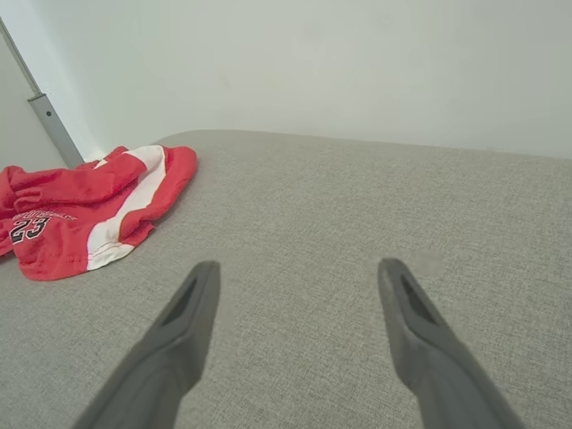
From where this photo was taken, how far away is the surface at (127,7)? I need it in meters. It's about 0.805 m away.
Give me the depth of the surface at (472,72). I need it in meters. The depth is 0.505 m.
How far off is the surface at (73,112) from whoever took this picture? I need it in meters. 1.096 m, roughly.
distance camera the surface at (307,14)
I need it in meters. Approximately 0.600 m.
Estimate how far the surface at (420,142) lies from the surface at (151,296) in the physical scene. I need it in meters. Estimated: 0.456 m.
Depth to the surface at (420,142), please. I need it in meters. 0.595 m, roughly.
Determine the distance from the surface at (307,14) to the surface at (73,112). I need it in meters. Somewhere around 0.763 m.
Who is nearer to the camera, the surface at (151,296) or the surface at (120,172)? I'd say the surface at (151,296).
